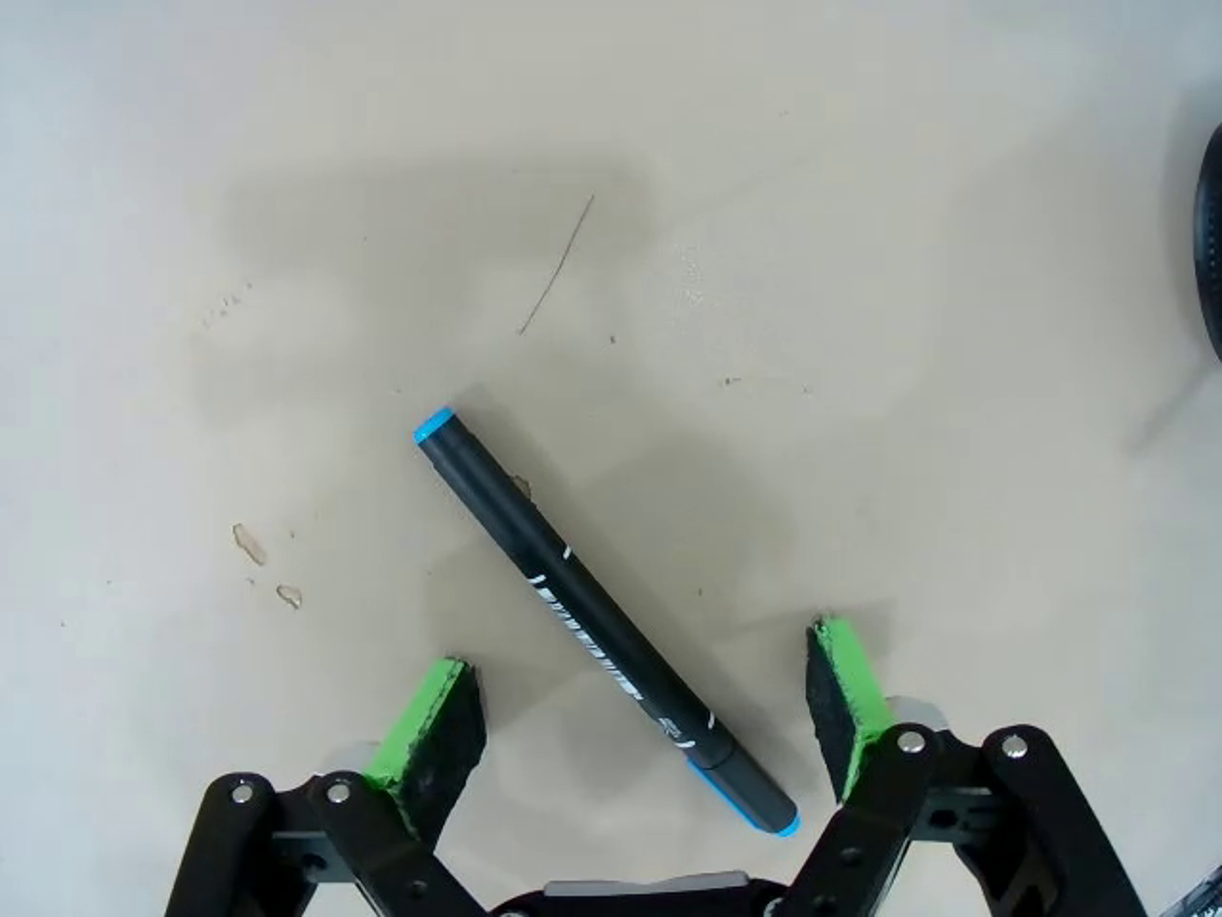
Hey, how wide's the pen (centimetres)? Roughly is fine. Around 1 cm, I'd say.
